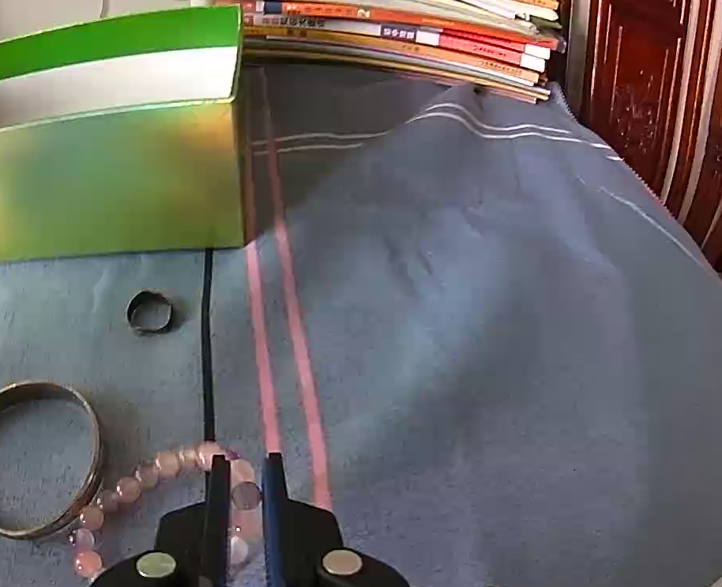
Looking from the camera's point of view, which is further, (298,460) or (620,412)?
(620,412)

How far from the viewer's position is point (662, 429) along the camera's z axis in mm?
173

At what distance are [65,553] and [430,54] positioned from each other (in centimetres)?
41.5

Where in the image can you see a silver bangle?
[29,457]

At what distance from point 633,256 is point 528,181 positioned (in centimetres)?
7.9

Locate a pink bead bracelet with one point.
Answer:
[146, 475]

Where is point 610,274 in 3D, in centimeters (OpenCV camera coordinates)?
(13.6, -1.3, 23.8)

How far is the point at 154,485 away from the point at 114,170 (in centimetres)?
12.1

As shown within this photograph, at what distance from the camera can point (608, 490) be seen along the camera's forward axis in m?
0.151

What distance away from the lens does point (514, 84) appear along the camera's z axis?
1.282 feet

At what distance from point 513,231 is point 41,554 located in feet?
0.822

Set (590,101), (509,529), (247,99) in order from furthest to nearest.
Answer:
(590,101) → (247,99) → (509,529)

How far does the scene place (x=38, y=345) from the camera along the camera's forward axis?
16.0cm

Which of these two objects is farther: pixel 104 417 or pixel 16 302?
pixel 16 302

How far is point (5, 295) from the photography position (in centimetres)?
17.5

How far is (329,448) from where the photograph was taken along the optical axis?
0.150m

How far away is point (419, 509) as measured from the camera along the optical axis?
138 mm

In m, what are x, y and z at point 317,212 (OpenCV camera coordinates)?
(-0.020, -0.039, 0.231)

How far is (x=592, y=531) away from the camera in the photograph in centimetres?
13.9
